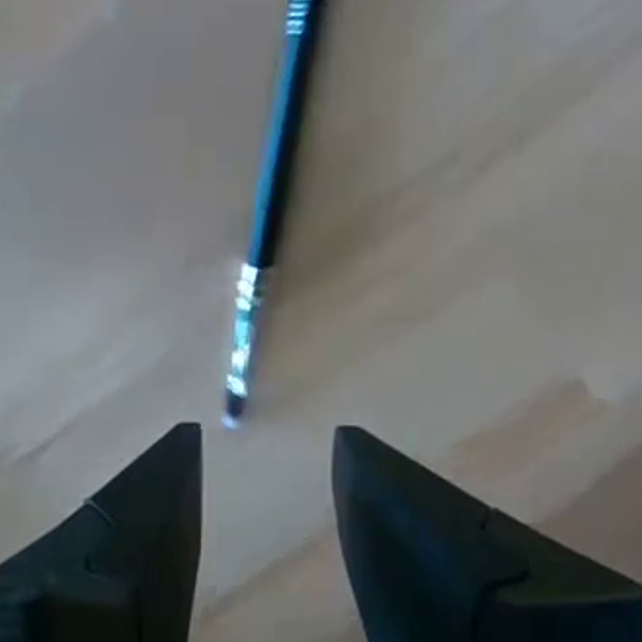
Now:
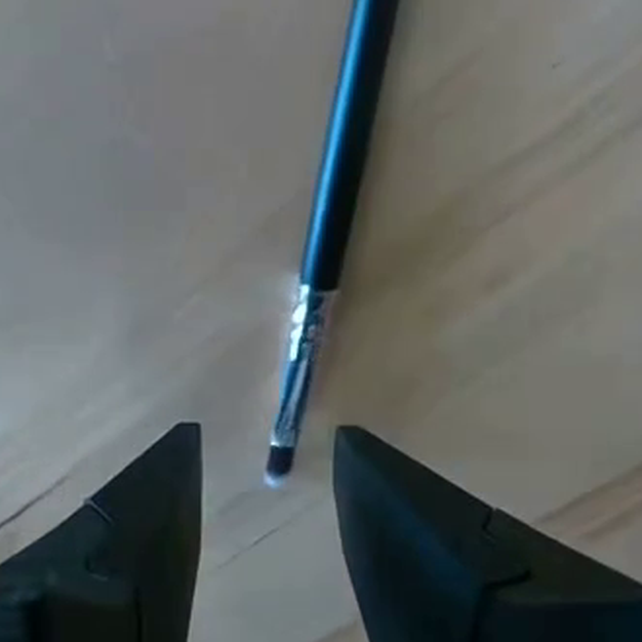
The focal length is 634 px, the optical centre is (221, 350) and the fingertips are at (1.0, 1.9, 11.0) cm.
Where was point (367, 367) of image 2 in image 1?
[300, 334]
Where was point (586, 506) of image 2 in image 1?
[472, 444]
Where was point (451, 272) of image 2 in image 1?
[362, 262]
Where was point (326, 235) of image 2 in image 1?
[265, 224]
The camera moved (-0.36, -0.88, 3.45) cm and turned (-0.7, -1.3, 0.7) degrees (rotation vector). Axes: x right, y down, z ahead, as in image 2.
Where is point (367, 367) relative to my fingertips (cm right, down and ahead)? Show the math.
Match in image 1: (300, 334)
Lens distortion: small
Without the rotation = (300, 334) rotated by (0.7, 1.3, -0.7) degrees = (314, 325)
Shift in x = 314 - 367 = -53 px
Pixels from centre = 314 - 221 = 93 px
Depth = (focal length · move right - pixels from centre · move ahead) / shift = (634 · (-0.36) - 93 · 3.45) / (-53) = (-228.24 - 320.85) / (-53) = -549.09 / (-53) = 10.4 cm
Right of the camera = (x - centre x) · depth / focal length = (367 - 221) · 10.4 / 634 = 2.4 cm
Down from the camera = (y - centre y) · depth / focal length = (367 - 350) · 10.4 / 634 = 0.3 cm
Offset = (right, down, depth) - fingertips = (2.4, 0.3, 10.4) - (1.0, 1.9, 11.0) = (1.4, -1.6, -0.6) cm
Would the fingertips close on that exact spot? maybe
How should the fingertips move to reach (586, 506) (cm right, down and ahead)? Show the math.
Match in image 1: (472, 444)
Lens distortion: small
Without the rotation = (472, 444) rotated by (0.7, 1.3, -0.7) degrees = (489, 434)
Shift in x = 489 - 586 = -97 px
Pixels from centre = 489 - 221 = 268 px
Depth = (focal length · move right - pixels from centre · move ahead) / shift = (634 · (-0.36) - 268 · 3.45) / (-97) = (-228.24 - 924.6) / (-97) = -1152.84 / (-97) = 11.9 cm
Right of the camera = (x - centre x) · depth / focal length = (586 - 221) · 11.9 / 634 = 6.9 cm
Down from the camera = (y - centre y) · depth / focal length = (506 - 350) · 11.9 / 634 = 2.9 cm
Offset = (right, down, depth) - fingertips = (6.9, 2.9, 11.9) - (1.0, 1.9, 11.0) = (5.9, 1.0, 0.9) cm
Would the fingertips close on that exact spot? no
